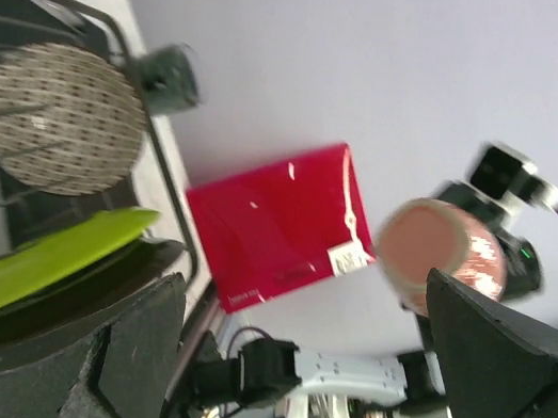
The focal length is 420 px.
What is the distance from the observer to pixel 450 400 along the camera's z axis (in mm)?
117

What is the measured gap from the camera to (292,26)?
74.2cm

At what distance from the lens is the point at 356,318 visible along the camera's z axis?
2.932 ft

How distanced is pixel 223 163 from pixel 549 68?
0.62 meters

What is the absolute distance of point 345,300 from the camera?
2.895ft

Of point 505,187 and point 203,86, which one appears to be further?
point 203,86

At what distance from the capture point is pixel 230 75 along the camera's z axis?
77.4 centimetres

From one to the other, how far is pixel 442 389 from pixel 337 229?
1.103ft

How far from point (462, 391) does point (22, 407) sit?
0.10 metres

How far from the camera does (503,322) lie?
90 millimetres

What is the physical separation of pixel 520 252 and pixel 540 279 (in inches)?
1.32

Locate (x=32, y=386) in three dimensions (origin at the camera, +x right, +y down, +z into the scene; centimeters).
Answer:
(-4.0, 2.9, 6.9)

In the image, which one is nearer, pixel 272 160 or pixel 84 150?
pixel 84 150

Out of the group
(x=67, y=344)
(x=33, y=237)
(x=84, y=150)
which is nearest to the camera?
(x=67, y=344)

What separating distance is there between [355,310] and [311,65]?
507 mm

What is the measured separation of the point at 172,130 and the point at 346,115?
0.33 m

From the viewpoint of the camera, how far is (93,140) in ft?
1.12

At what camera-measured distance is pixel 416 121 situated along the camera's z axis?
0.77m

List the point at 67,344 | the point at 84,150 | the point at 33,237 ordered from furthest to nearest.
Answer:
1. the point at 33,237
2. the point at 84,150
3. the point at 67,344

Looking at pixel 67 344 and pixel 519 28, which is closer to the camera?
pixel 67 344

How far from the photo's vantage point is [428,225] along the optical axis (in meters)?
0.22

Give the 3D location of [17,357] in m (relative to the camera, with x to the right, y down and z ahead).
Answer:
(-0.047, 0.027, 0.077)

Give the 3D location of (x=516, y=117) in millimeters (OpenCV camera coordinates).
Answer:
(439, -169, 745)
